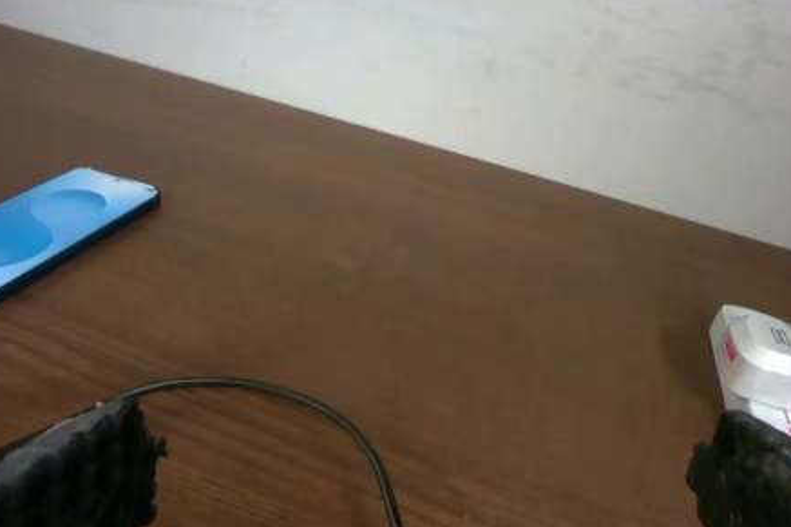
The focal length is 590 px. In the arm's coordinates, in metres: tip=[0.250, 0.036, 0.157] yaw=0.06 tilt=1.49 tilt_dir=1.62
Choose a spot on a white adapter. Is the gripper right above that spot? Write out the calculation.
White adapter: pixel (790, 381)
Spot straight below the gripper: below the picture
Error right in the picture: about 0.228 m
Error up in the picture: about 0.178 m
Picture right, in the arm's axes = (cos(yaw), sin(yaw)) = (cos(0.06), sin(0.06)) = (0.998, 0.060)
Picture up, in the arm's axes = (-sin(yaw), cos(yaw)) = (-0.060, 0.998)
Move = error right * picture right + error up * picture up = 0.228 * (0.998, 0.060) + 0.178 * (-0.060, 0.998) = (0.217, 0.191) m
New position = tip + move = (0.250, 0.036) + (0.217, 0.191) = (0.467, 0.227) m
Length of the move = sqrt(0.217^2 + 0.191^2) = 0.289 m
Lined up (within 0.02 m)? 0.289 >= 0.02, so no
